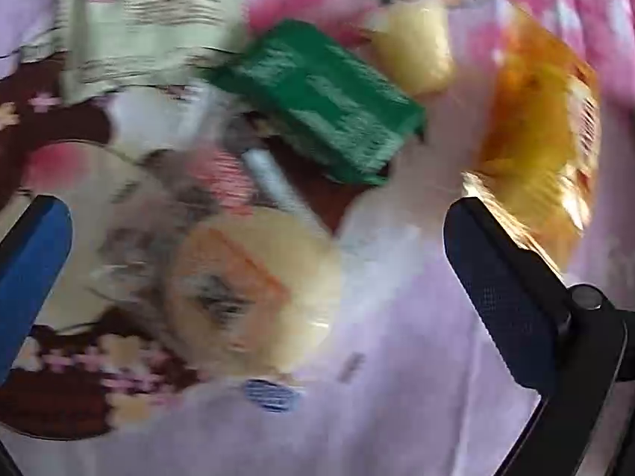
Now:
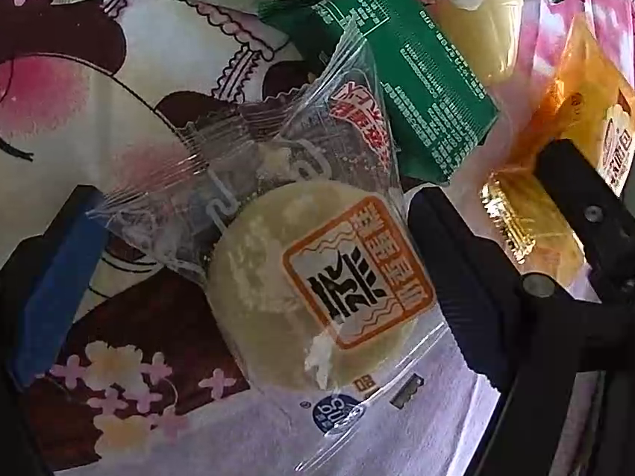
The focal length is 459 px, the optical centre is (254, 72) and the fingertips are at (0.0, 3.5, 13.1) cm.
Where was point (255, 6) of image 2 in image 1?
[204, 78]
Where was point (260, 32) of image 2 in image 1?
[215, 96]
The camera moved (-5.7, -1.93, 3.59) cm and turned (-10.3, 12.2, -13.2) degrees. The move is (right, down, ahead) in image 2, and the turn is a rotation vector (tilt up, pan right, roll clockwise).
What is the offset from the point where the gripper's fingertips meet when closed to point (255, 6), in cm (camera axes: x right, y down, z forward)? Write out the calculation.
Same point in image 1: (204, 78)
Lens distortion: small
Without the rotation = (204, 78) rotated by (10.3, -12.2, 13.2) degrees = (110, -31)
Parallax in x = 110 - 255 = -145 px
Pixels from centre = 110 - 254 = -144 px
Depth = (focal length · move right - pixels from centre · move ahead) / parallax = (459 · (-5.7) - (-144) · 3.59) / (-145) = (-2616.3 - (-516.96)) / (-145) = -2099.34 / (-145) = 14.5 cm
Right of the camera = (x - centre x) · depth / focal length = (255 - 254) · 14.5 / 459 = 0.0 cm
Down from the camera = (y - centre y) · depth / focal length = (6 - 72) · 14.5 / 459 = -2.1 cm
From the fingertips = (right, down, depth) - fingertips = (0.0, -2.1, 14.5) - (0.0, 3.5, 13.1) = (0.0, -5.6, 1.4) cm
Between the fingers? no
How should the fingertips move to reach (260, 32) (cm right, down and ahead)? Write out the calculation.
Same point in image 1: (215, 96)
Lens distortion: small
Without the rotation = (215, 96) rotated by (10.3, -12.2, 13.2) degrees = (118, -9)
Parallax in x = 118 - 260 = -142 px
Pixels from centre = 118 - 254 = -136 px
Depth = (focal length · move right - pixels from centre · move ahead) / parallax = (459 · (-5.7) - (-136) · 3.59) / (-142) = (-2616.3 - (-488.24)) / (-142) = -2128.06 / (-142) = 15.0 cm
Right of the camera = (x - centre x) · depth / focal length = (260 - 254) · 15.0 / 459 = 0.2 cm
Down from the camera = (y - centre y) · depth / focal length = (32 - 72) · 15.0 / 459 = -1.3 cm
From the fingertips = (right, down, depth) - fingertips = (0.2, -1.3, 15.0) - (0.0, 3.5, 13.1) = (0.2, -4.8, 1.9) cm
Between the fingers? no
